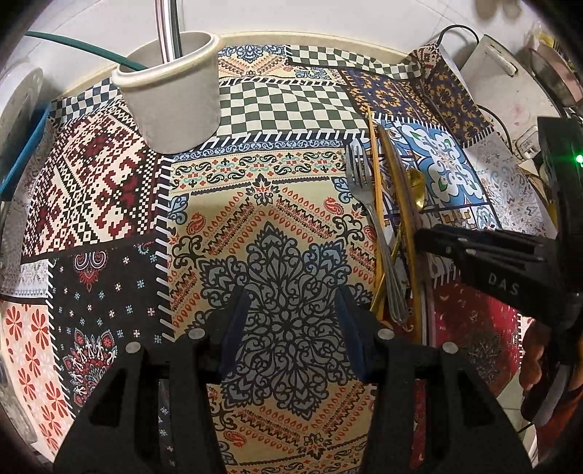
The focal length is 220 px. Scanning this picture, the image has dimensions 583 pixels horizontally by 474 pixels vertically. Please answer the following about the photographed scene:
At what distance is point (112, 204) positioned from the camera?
154 millimetres

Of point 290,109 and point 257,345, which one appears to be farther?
point 290,109

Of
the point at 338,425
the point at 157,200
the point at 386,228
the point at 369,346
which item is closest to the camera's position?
the point at 369,346

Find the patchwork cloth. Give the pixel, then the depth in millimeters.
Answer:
(284, 255), 162 millimeters

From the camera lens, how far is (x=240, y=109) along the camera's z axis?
212mm

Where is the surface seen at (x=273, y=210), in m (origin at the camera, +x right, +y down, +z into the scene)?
(-0.015, -0.019, 0.173)

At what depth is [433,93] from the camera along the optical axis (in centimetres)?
27.0

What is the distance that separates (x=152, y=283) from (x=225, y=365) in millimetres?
106

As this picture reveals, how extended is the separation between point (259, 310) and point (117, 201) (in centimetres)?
15.8

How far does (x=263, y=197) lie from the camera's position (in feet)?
0.577

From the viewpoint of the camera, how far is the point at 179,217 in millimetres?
159

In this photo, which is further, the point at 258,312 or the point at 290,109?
the point at 290,109

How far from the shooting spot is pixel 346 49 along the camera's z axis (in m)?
0.277

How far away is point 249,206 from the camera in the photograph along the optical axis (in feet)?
0.565

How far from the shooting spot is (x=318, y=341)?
0.144m

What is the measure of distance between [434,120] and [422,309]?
30.0 centimetres

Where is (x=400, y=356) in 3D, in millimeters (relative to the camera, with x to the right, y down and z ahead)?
(37, 42, 62)

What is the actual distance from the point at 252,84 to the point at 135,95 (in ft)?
0.516
